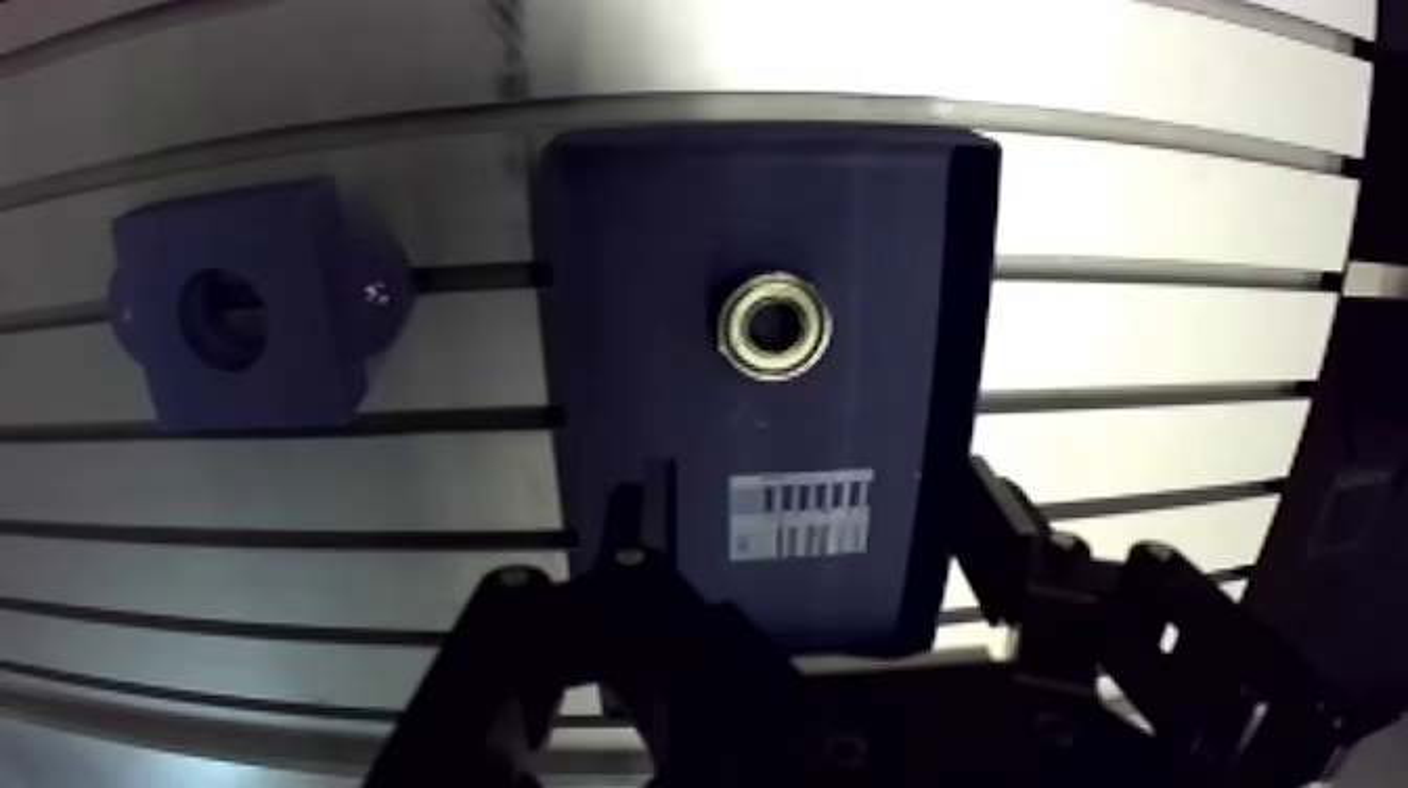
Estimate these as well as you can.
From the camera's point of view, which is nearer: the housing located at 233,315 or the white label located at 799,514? Should be the housing.
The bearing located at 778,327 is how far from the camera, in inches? Close to 9.7 in.
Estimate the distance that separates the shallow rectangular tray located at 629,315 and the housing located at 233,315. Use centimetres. Just about 13.3 cm.
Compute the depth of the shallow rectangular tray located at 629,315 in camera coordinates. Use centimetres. The depth is 24.6 cm.
